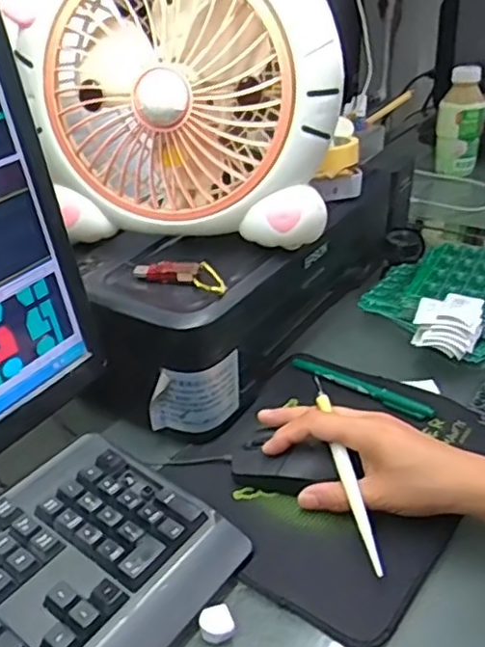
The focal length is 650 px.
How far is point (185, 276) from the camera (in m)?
0.515
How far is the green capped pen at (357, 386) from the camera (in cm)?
58.0
